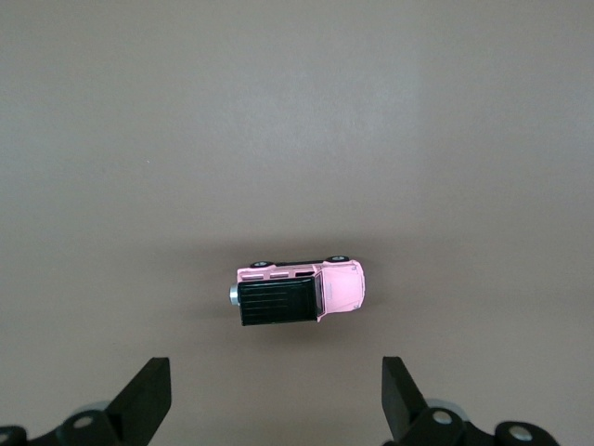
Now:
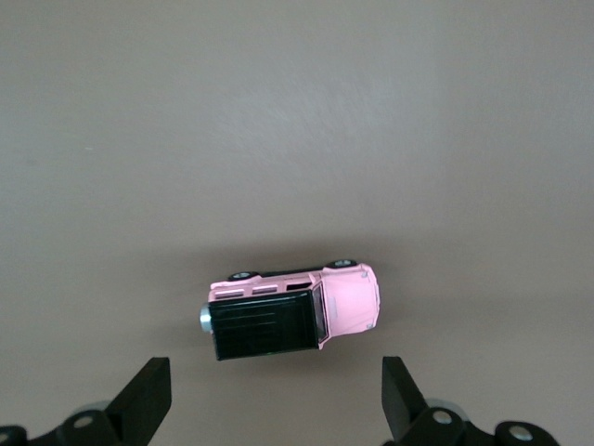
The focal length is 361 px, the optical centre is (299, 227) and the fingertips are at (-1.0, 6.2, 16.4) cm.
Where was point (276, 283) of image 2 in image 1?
[287, 271]
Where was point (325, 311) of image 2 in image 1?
[323, 294]
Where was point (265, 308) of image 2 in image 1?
[280, 289]
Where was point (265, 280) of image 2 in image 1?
[279, 268]
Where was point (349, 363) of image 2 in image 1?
[340, 335]
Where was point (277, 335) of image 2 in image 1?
[288, 309]
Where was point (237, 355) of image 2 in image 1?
[257, 322]
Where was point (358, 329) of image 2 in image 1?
[347, 308]
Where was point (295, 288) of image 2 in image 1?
[302, 275]
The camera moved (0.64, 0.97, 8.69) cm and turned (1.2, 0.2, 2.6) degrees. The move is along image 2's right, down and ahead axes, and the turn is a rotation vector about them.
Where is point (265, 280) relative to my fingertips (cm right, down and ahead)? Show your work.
Same point in image 1: (279, 268)
Lens distortion: small
With the camera's turn undone = (279, 268) rotated by (-1.2, -0.2, -2.6) degrees = (280, 277)
Parallax in x = 280 - 265 = 15 px
Pixels from centre = 280 - 299 = -19 px
Depth = (focal length * move right - pixels from centre * move ahead) / parallax = (361 * 0.64 - (-19) * 8.69) / 15 = (231.04 - (-165.11)) / 15 = 396.15 / 15 = 26.4 cm
Right of the camera = (x - centre x) * depth / focal length = (265 - 299) * 26.4 / 361 = -2.5 cm
Down from the camera = (y - centre y) * depth / focal length = (280 - 227) * 26.4 / 361 = 3.9 cm
Offset = (right, down, depth) - fingertips = (-2.5, 3.9, 26.4) - (-1.0, 6.2, 16.4) = (-1.5, -2.3, 10.0) cm
Is that point where the fingertips would close? no
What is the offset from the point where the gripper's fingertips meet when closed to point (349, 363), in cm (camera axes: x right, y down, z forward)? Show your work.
Same point in image 1: (340, 335)
Lens distortion: small
With the camera's turn undone = (340, 335) rotated by (-1.2, -0.2, -2.6) degrees = (344, 341)
Parallax in y = 341 - 363 = -22 px
Pixels from centre = 341 - 227 = 114 px
Depth = (focal length * move down - pixels from centre * move ahead) / parallax = (361 * 0.97 - 114 * 8.69) / (-22) = (350.17 - 990.66) / (-22) = -640.49 / (-22) = 29.1 cm
Right of the camera = (x - centre x) * depth / focal length = (349 - 299) * 29.1 / 361 = 4.0 cm
Down from the camera = (y - centre y) * depth / focal length = (363 - 227) * 29.1 / 361 = 11.0 cm
Offset = (right, down, depth) - fingertips = (4.0, 11.0, 29.1) - (-1.0, 6.2, 16.4) = (5.0, 4.8, 12.7) cm
Is that point where the fingertips would close? no
